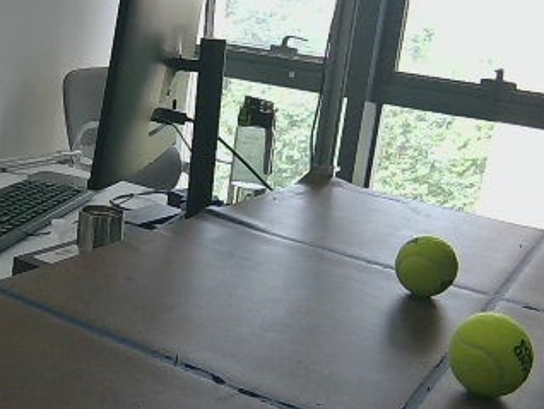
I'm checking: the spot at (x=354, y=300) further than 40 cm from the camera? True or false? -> true
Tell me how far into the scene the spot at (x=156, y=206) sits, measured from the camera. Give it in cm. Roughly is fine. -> 141 cm
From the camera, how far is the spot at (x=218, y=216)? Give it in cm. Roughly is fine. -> 110 cm
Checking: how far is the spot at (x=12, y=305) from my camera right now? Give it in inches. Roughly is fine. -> 28 in
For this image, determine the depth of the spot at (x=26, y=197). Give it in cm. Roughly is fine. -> 136 cm
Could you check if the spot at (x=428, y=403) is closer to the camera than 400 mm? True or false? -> false
